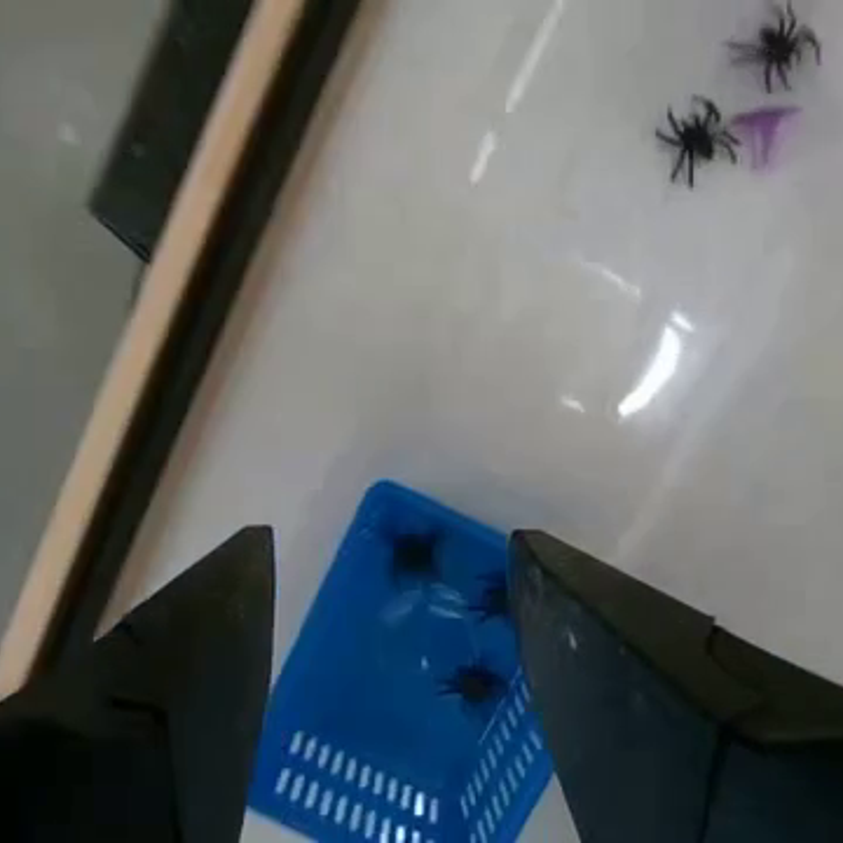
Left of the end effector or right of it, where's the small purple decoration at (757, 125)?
right
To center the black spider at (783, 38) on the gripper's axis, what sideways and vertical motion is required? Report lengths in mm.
173 mm right, 100 mm up
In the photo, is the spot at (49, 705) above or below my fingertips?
below
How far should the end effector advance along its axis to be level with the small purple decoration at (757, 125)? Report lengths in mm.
235 mm
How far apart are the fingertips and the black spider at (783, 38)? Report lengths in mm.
313 mm
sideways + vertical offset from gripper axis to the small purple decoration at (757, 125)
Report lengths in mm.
166 mm right, 67 mm up
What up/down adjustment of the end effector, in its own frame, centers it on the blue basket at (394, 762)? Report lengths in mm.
216 mm down
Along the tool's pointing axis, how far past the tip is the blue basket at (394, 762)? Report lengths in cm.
18.8 cm
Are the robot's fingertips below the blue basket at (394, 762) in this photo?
no
